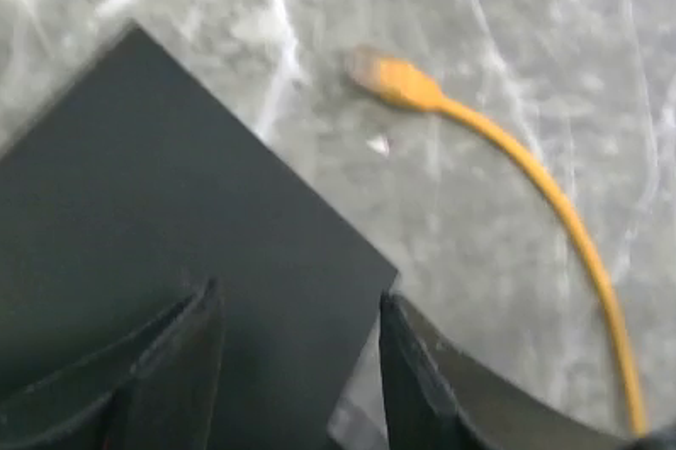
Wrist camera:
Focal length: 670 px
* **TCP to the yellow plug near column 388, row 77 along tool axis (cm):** 11
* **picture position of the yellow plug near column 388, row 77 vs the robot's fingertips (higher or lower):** higher
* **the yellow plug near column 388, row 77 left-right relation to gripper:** right
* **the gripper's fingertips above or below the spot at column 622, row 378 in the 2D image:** above
